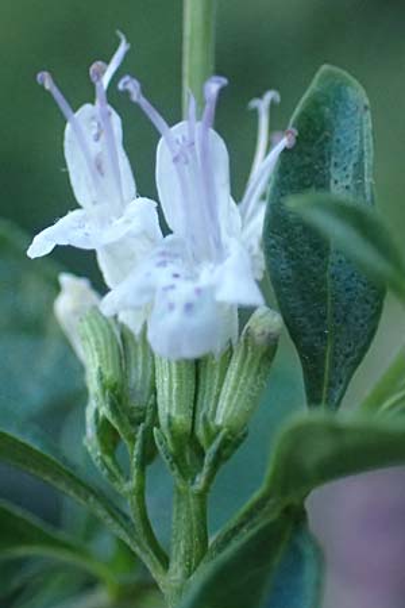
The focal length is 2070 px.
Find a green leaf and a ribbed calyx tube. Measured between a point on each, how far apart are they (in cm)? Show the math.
Green leaf: at (312, 261), depth ≈ 6.2 cm
Ribbed calyx tube: at (249, 370), depth ≈ 6.1 cm
Gap across the image ≈ 0.4 cm
Depth gap = 6.2 − 6.1 = 0.1 cm
Total distance = √(gap across the image² + depth gap²) = √(0.4² + 0.1²) = 0.4 cm
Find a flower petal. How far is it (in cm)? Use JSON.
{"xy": [193, 183], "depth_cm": 6.5}
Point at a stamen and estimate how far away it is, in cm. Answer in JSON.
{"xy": [208, 166], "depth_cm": 6.4}
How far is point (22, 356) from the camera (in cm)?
7.9
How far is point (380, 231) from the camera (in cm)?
5.4
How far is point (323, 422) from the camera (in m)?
0.051
